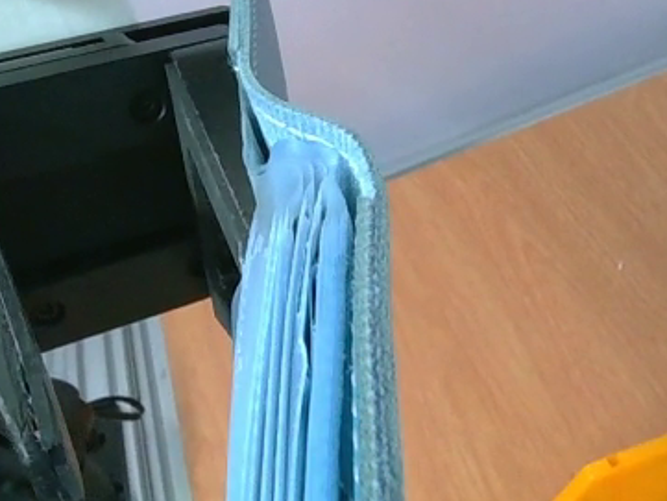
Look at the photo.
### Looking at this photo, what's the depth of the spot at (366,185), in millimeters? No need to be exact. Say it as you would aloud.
seventy-six millimetres

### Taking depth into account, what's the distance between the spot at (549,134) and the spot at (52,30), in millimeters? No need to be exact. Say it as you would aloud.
six hundred thirty-seven millimetres

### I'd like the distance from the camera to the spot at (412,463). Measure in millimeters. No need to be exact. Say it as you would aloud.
five hundred thirty-four millimetres

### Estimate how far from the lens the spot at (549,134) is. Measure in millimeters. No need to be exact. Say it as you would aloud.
seven hundred thirty-four millimetres

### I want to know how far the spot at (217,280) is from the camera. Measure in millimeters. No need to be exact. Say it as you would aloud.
one hundred seventy-two millimetres

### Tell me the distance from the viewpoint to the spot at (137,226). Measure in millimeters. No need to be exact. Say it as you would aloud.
one hundred seventy-seven millimetres

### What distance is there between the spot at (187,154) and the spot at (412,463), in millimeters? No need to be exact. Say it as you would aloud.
four hundred twenty-three millimetres

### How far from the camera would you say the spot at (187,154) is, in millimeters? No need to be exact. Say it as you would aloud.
one hundred sixty-one millimetres

